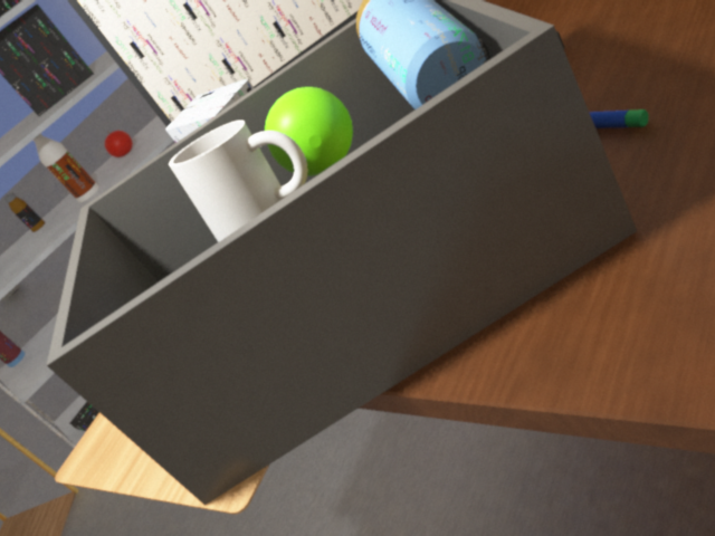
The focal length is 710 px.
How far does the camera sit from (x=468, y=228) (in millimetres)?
482

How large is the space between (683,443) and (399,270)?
19.8 centimetres

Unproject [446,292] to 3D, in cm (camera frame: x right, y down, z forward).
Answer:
(6.2, 1.7, 50.2)

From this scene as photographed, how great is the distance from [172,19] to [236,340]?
1.637 feet

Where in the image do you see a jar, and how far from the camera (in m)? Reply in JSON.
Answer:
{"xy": [418, 46], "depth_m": 0.497}

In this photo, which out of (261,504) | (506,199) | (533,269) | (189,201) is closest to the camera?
(506,199)

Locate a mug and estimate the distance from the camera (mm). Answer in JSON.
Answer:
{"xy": [235, 175], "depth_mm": 528}

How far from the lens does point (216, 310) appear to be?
463 millimetres

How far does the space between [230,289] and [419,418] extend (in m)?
0.970

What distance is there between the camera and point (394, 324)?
0.504m

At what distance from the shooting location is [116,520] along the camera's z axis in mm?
1606

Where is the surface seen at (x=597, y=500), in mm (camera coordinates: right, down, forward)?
(355, 345, 1068)

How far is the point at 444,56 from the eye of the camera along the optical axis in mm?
498

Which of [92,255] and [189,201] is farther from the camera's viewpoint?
[189,201]

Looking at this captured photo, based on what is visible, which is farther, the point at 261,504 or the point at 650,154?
the point at 261,504

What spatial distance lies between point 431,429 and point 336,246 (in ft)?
3.070

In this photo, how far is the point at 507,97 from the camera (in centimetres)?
44.4

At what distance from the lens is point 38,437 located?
2.081 metres

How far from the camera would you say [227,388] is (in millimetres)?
493
